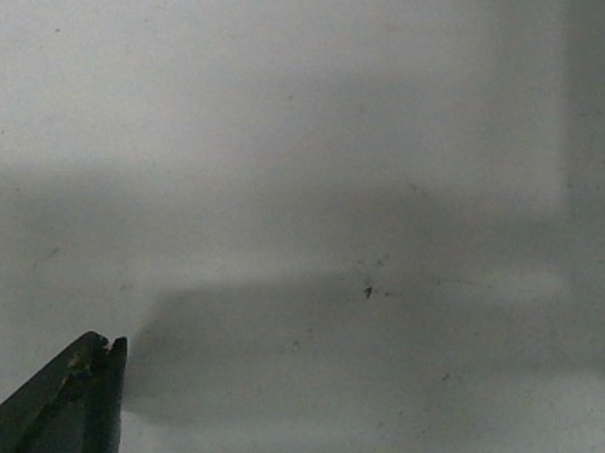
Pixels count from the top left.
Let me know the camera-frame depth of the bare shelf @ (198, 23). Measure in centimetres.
About 11 cm from the camera.
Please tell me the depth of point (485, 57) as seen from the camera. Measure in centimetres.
Approximately 11 cm.
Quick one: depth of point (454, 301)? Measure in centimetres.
Maybe 11 cm.
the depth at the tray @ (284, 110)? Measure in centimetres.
It's roughly 11 cm from the lens.
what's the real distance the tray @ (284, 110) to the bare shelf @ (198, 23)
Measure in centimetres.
I'd say 2 cm.
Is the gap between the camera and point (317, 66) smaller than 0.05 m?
no
